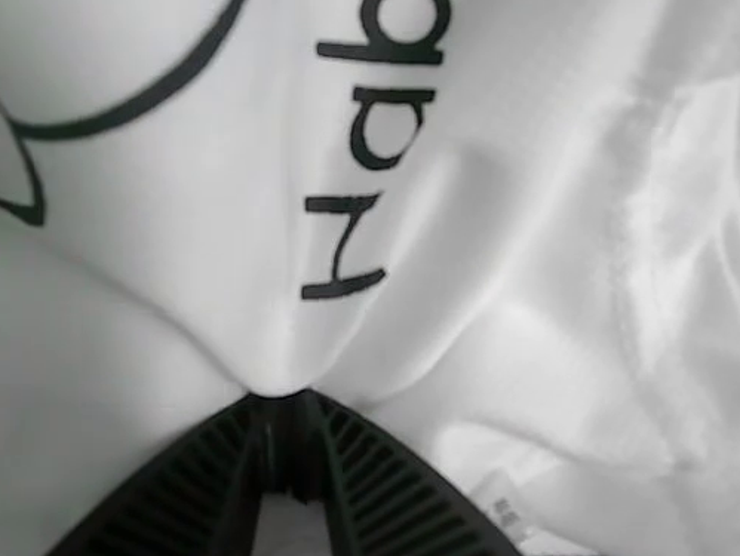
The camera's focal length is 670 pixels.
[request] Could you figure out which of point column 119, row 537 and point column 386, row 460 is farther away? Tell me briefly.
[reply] Point column 386, row 460 is farther.
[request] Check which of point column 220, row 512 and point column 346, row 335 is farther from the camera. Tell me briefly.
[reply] Point column 346, row 335 is further away.
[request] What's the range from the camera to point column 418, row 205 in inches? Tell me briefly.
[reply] It's 5.3 inches away.
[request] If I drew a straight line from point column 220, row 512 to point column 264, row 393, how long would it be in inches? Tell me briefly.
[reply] My estimate is 1.3 inches.
